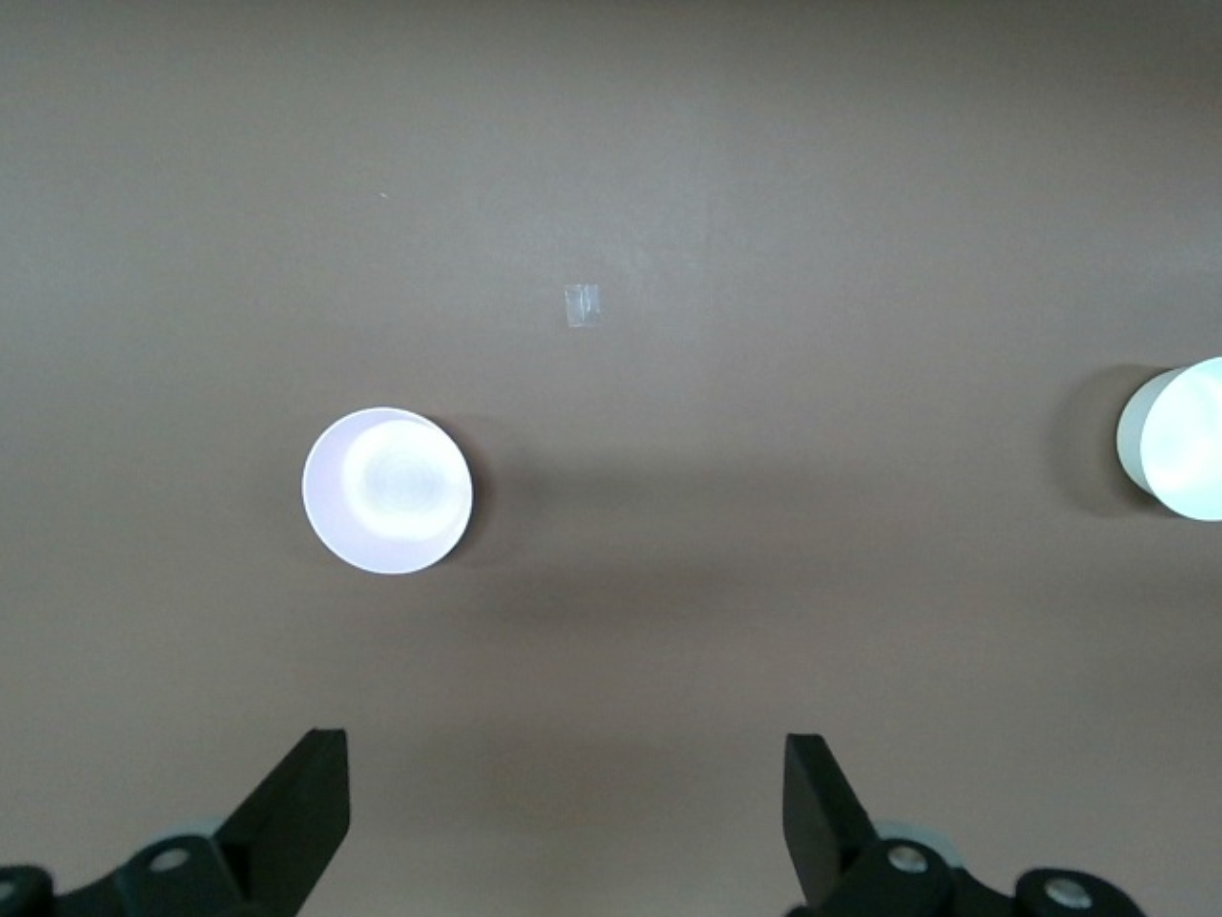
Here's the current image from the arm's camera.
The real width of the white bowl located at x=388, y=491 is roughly 12 centimetres.
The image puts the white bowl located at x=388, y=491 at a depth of 57 centimetres.
